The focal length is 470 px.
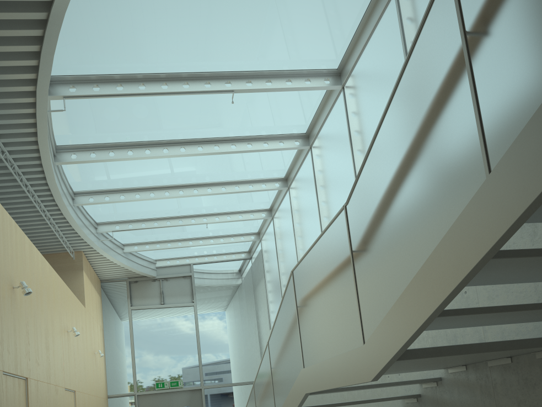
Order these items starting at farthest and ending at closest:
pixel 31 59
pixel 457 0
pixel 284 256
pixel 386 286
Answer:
1. pixel 284 256
2. pixel 31 59
3. pixel 386 286
4. pixel 457 0

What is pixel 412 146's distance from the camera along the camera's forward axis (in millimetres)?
2579

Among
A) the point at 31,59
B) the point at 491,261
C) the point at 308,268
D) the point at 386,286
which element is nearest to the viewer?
the point at 491,261

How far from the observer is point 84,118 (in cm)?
774

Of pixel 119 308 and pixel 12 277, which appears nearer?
pixel 12 277

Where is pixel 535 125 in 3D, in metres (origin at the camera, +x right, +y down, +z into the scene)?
(0.90, -0.25, 1.74)

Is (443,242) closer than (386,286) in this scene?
Yes

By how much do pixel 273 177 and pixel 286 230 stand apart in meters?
1.22

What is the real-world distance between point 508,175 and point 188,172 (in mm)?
8487

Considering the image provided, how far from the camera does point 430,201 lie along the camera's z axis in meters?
2.37

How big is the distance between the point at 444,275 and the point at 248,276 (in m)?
13.3

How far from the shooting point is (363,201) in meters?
3.15

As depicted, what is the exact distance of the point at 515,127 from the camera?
1.86 metres

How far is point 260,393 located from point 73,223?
5574 millimetres

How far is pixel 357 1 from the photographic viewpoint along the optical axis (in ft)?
22.1

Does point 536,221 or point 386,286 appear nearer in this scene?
point 536,221

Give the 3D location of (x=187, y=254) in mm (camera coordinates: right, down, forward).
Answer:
(-2595, 1536, 14790)

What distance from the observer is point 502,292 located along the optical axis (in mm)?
3990

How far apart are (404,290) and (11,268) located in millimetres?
5288

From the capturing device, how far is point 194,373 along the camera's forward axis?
533 inches

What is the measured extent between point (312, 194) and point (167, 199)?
11.4ft

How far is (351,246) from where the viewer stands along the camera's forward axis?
331 cm

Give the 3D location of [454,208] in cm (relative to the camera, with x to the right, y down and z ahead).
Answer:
(82, 3, 218)
